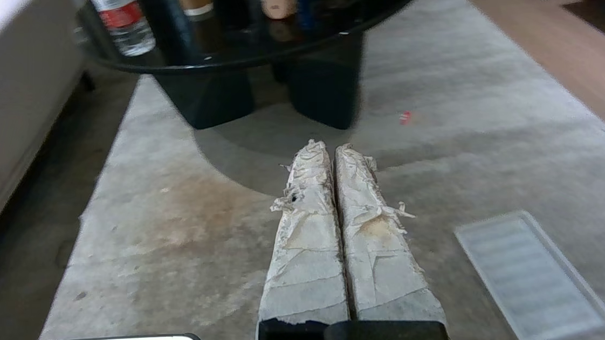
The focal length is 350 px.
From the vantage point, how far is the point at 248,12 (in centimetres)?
79.5

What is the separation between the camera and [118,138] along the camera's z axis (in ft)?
4.207

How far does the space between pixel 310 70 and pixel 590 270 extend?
0.828m

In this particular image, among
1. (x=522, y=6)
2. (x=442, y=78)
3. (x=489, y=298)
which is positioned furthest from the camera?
(x=522, y=6)

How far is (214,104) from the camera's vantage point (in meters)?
1.178

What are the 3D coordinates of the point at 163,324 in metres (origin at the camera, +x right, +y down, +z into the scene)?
(-0.319, 0.353, 0.780)

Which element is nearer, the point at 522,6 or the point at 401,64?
the point at 401,64

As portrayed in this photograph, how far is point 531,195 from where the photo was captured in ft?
2.868

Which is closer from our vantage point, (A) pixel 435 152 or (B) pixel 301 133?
(A) pixel 435 152

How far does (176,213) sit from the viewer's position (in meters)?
0.996

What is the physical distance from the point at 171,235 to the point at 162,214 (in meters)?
0.089

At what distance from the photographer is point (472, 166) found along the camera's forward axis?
965 millimetres

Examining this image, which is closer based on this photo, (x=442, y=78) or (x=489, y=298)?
(x=489, y=298)

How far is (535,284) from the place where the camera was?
724mm

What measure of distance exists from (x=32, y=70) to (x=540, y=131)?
1560mm

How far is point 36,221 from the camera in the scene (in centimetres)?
105.1

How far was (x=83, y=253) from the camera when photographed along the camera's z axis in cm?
94.8

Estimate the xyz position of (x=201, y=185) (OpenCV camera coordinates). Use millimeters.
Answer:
(-311, 48, 1059)

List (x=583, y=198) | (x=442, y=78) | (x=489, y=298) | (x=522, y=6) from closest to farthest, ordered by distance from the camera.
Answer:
(x=489, y=298) < (x=583, y=198) < (x=442, y=78) < (x=522, y=6)

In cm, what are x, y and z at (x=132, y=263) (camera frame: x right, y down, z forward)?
(-45.0, 24.7, 90.5)

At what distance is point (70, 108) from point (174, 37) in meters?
1.015

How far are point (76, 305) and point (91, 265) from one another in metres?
0.110

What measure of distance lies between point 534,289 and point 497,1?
4.652ft
